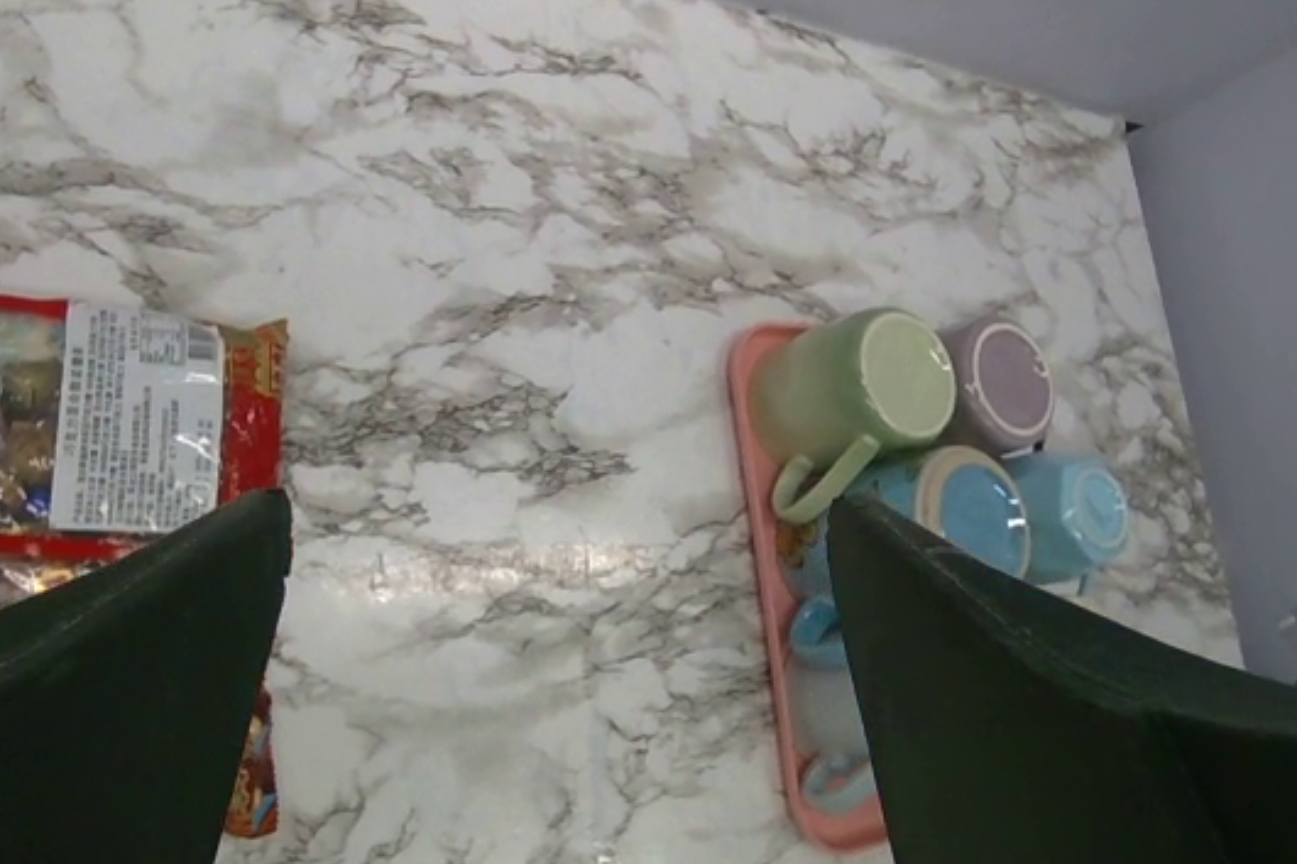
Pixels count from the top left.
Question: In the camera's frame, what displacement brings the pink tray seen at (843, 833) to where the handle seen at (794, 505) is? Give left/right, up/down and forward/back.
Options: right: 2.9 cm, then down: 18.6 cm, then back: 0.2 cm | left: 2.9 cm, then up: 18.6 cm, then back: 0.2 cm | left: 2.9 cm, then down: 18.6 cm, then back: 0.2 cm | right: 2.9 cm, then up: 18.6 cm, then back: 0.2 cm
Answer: left: 2.9 cm, then up: 18.6 cm, then back: 0.2 cm

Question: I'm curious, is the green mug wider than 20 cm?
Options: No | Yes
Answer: No

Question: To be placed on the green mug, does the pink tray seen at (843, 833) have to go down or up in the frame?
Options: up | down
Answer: up

